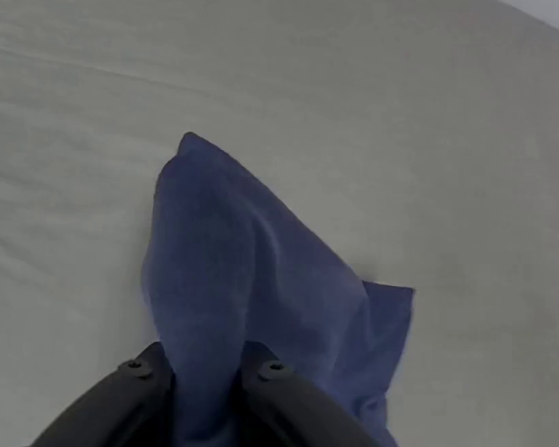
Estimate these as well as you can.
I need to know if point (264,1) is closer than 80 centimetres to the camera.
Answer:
Yes
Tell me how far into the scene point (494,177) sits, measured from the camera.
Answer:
Roughly 39.9 centimetres
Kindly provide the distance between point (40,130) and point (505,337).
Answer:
Roughly 45.2 centimetres
